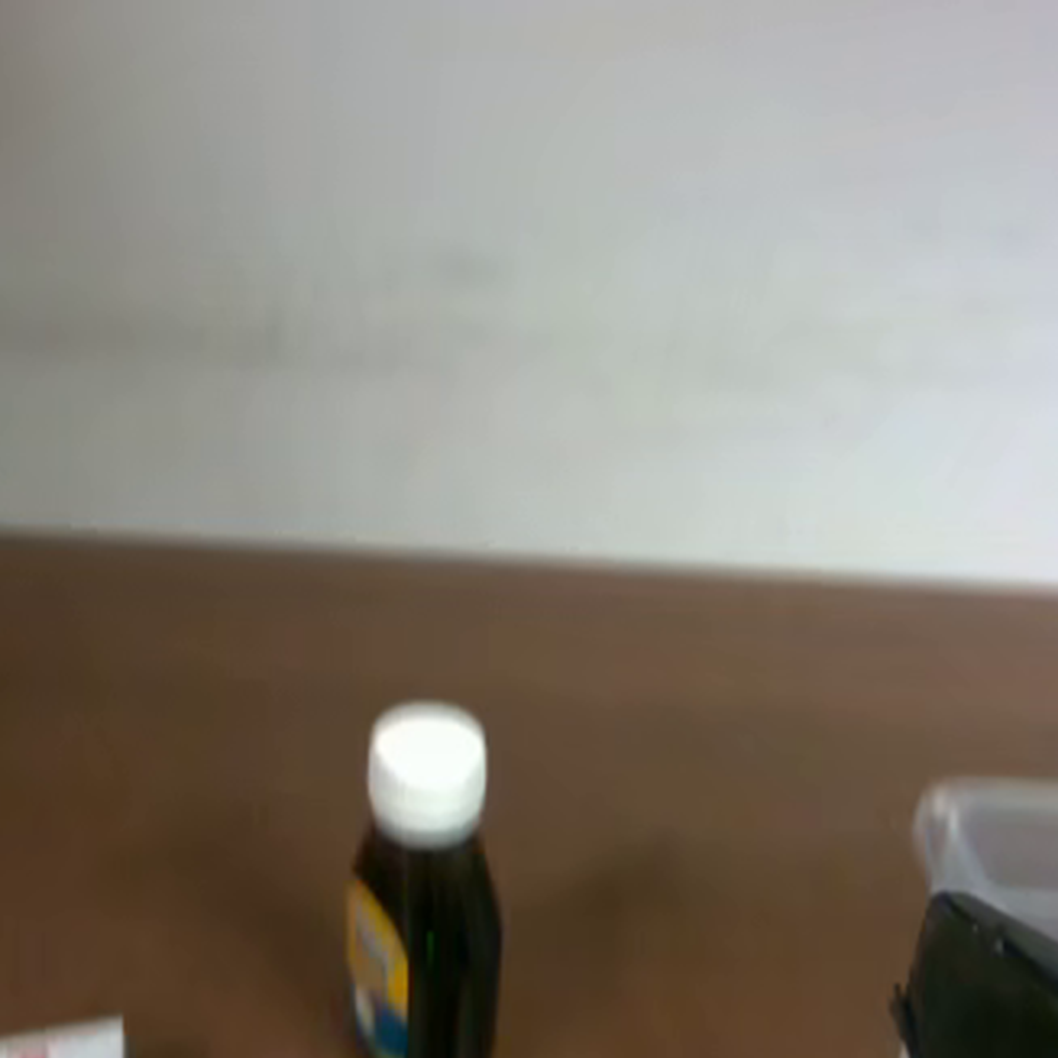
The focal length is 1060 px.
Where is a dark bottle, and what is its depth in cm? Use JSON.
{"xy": [425, 920], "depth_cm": 27.0}
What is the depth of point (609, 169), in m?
0.550
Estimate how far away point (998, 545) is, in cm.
60.9
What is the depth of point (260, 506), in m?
0.656
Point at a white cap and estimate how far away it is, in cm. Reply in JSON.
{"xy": [425, 732], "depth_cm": 27.1}
